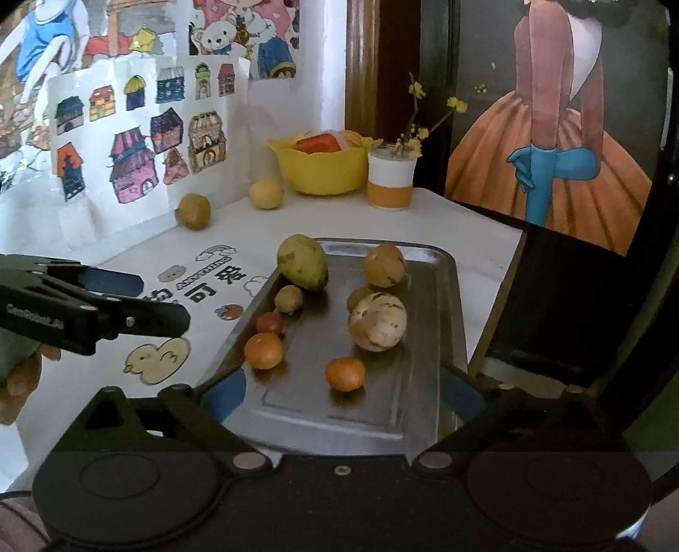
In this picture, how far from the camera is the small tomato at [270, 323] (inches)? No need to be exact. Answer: 11
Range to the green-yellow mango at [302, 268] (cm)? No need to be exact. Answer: 32
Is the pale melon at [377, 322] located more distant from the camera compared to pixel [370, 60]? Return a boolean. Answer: False
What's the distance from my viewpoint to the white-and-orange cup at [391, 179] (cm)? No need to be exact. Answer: 50
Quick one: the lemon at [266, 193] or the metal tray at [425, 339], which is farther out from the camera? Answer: lemon
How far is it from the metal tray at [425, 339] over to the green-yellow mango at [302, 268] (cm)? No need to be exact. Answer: 14
